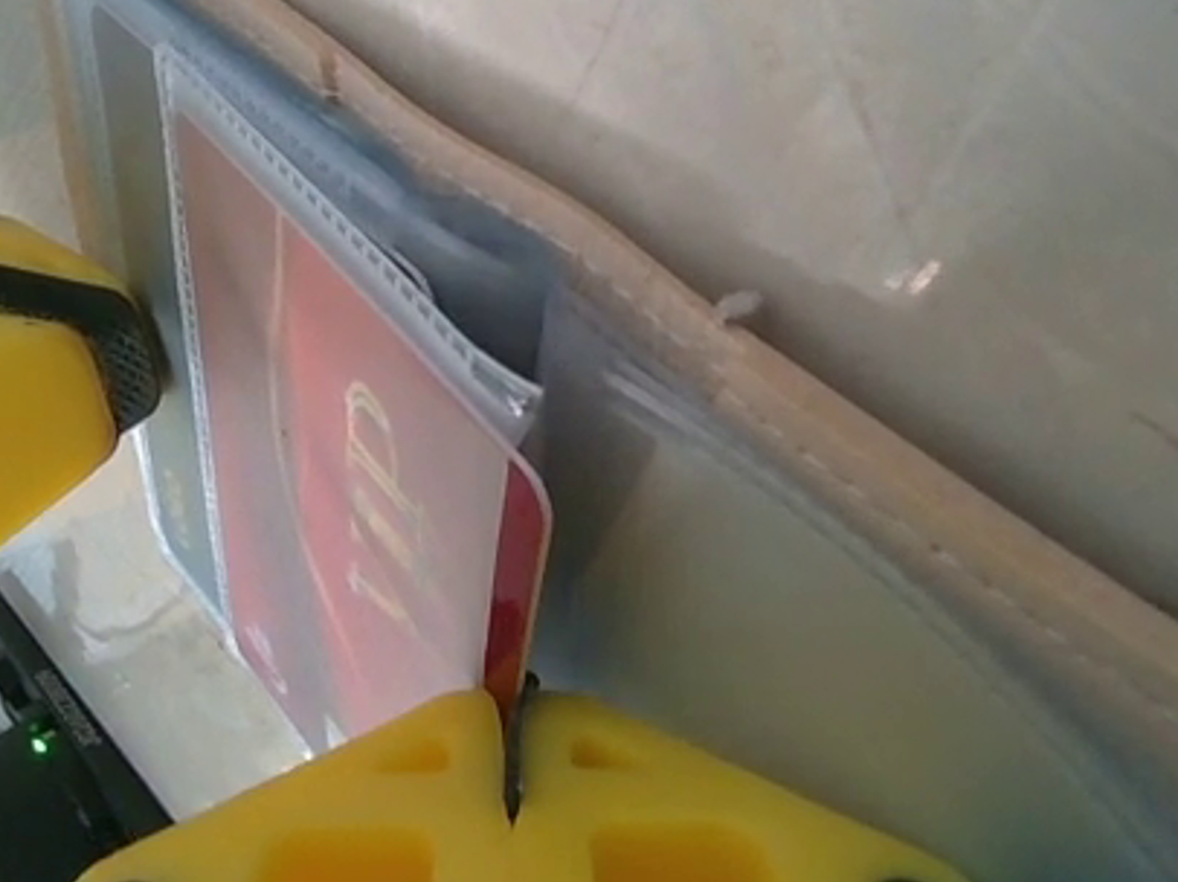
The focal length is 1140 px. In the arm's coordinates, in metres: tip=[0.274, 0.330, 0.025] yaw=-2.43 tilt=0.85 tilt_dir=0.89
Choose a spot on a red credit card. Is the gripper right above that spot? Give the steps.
Red credit card: pixel (381, 520)
Where the gripper would land: (583, 701)
Offset right in the picture ≈ -0.019 m
Offset up in the picture ≈ 0.012 m
Picture right, in the arm's axes = (cos(yaw), sin(yaw)) = (cos(-2.43), sin(-2.43)) = (-0.757, -0.653)
Picture up, in the arm's axes = (-sin(yaw), cos(yaw)) = (0.653, -0.757)
Move = offset right · picture right + offset up · picture up = -0.019 · (-0.757, -0.653) + 0.012 · (0.653, -0.757) = (0.022, 0.003) m
New position = tip + move = (0.274, 0.330) + (0.022, 0.003) = (0.296, 0.333) m
Length of the move = √(0.022² + 0.003²) = 0.022 m
Lined up (within 0.02 m)? 0.022 ≥ 0.02, so no
